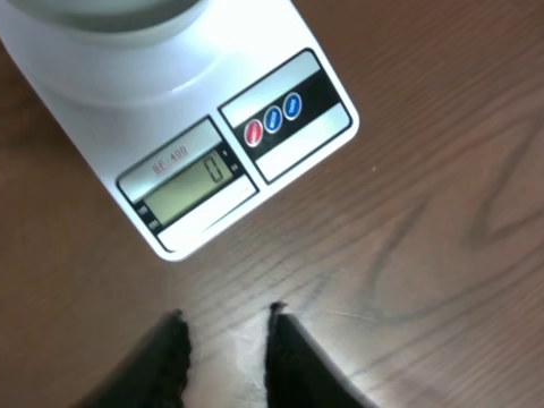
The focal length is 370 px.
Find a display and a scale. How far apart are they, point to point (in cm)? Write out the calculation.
Display: at (205, 176), depth ≈ 22.0 cm
Scale: at (187, 86), depth ≈ 20.9 cm
Offset across the image ≈ 5.1 cm
Depth offset = 22.0 - 20.9 = 1.1 cm
Total distance = √(offset across the image² + depth offset²) = √(5.1² + 1.1²) = 5.2 cm
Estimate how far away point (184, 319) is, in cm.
23.9
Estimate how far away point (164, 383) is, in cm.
7.1
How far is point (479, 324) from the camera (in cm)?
25.8
